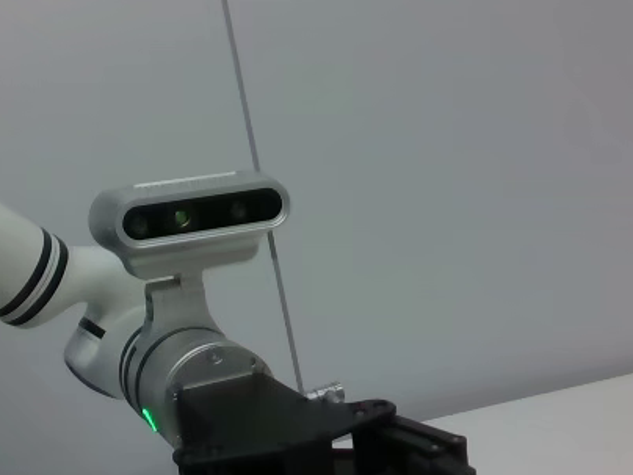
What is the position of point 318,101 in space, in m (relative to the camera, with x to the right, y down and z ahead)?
(0.002, -0.119, 0.830)

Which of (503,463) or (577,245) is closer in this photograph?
(503,463)

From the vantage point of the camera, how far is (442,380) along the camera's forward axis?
0.874 metres

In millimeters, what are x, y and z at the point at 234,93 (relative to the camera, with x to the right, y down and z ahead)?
(-71, -124, 811)

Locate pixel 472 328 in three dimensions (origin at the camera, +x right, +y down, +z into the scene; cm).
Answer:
(14.1, 8.3, 87.3)

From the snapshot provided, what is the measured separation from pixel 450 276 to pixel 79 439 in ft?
1.178

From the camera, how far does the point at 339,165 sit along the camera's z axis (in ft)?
2.752

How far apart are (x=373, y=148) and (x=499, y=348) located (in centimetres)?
21.8

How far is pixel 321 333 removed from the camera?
853mm

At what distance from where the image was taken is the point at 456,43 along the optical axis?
845 mm

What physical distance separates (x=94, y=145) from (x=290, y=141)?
169 millimetres

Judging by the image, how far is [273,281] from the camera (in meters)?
0.841

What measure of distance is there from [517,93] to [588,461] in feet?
1.085

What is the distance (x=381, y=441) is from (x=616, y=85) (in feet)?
1.845

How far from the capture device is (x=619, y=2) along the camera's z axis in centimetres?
86.3

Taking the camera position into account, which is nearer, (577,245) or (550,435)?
(550,435)

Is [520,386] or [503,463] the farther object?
[520,386]

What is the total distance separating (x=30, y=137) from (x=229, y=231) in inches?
15.45

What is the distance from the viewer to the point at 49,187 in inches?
31.44

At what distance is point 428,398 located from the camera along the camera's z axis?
34.39 inches

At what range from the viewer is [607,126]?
87.2 centimetres
